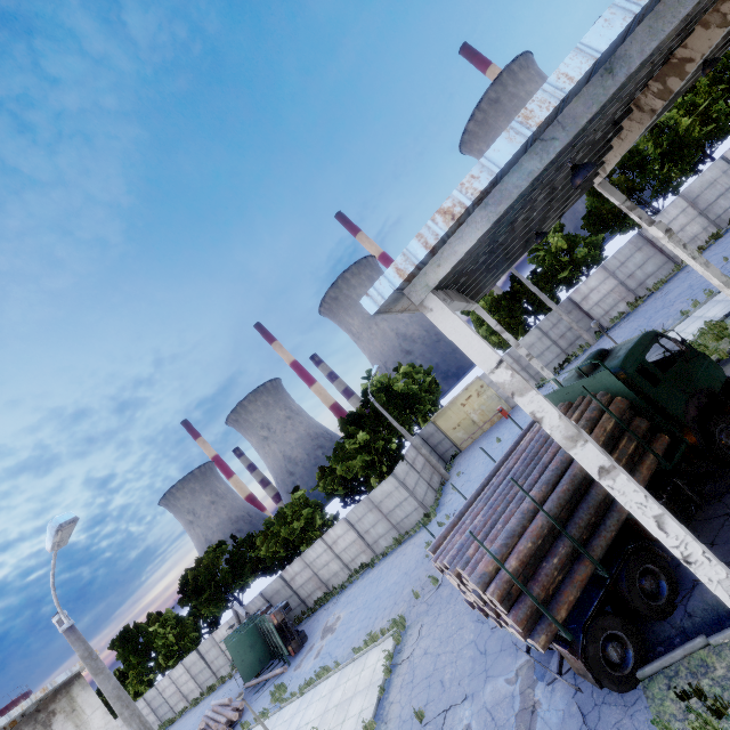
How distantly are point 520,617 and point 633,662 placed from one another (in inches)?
100

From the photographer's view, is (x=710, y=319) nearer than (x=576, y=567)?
No

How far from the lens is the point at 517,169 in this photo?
4508 millimetres

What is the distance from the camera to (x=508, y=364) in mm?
5152

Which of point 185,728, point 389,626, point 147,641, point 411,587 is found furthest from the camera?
point 147,641

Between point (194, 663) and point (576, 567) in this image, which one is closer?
point (576, 567)

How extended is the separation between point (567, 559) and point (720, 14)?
34.7ft

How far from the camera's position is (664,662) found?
22.2ft

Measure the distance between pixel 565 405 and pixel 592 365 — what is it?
153 centimetres

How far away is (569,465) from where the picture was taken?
827 centimetres

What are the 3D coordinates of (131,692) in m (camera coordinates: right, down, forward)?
(-29.98, 42.14, 46.91)

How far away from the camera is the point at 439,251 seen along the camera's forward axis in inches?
195

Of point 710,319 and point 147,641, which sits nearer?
point 710,319

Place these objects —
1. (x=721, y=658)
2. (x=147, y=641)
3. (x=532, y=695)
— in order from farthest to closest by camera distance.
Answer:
(x=147, y=641)
(x=532, y=695)
(x=721, y=658)

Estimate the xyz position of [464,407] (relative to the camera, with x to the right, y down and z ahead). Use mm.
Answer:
(8660, 3712, 31672)

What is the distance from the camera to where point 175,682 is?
3678 centimetres

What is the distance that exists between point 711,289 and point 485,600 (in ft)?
67.6

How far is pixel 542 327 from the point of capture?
2859 centimetres

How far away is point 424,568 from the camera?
18.7m

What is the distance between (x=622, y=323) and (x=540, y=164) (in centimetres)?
2615

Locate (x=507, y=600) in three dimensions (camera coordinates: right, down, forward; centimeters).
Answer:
(270, 448, 695)

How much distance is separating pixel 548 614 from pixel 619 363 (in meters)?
6.23

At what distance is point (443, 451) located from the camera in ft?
108
